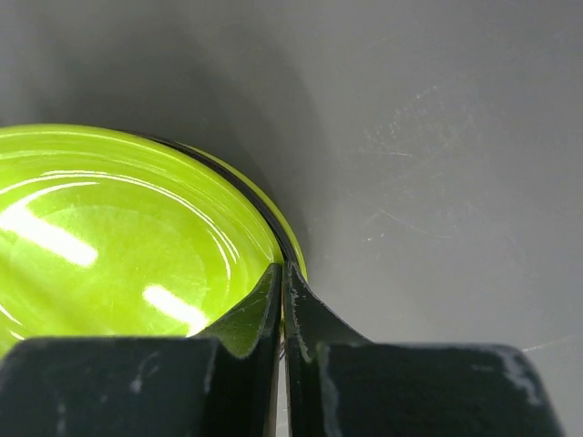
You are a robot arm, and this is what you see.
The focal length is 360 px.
The depth of point (544, 157) is 157 millimetres.
The distance separating point (213, 133) and point (60, 314) is roughly 117 millimetres.
From the lens, point (138, 86) is about 156 millimetres away.
The Euclidean distance from point (3, 330) to point (544, 157) measures 267 millimetres.
In this image, the depth of point (60, 314) is roughly 174 millimetres.
